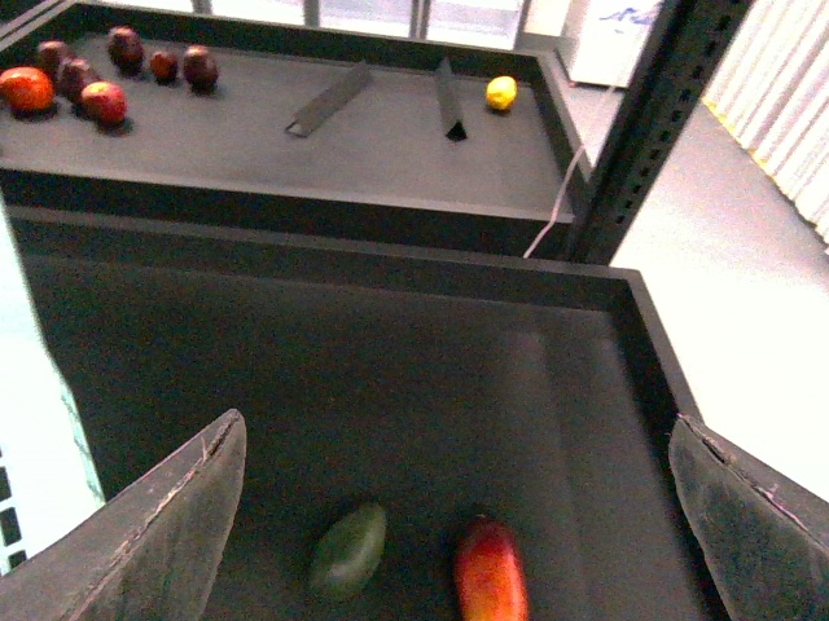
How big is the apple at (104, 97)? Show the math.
True size ≈ 8.2 cm
Endpoints: (104, 82), (104, 124)
Apparent size = 124 − 82 = 42 px
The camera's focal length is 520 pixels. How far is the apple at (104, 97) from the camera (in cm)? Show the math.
Depth = focal length × true size / apparent size = 520 × 8.2 / 42 = 101.5 cm
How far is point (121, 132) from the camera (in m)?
0.989
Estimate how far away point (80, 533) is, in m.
0.067
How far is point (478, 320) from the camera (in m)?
0.754
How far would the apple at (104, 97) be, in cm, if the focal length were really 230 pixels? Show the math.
Depth = focal length × true size / apparent size = 230 × 8.2 / 42 = 44.9 cm
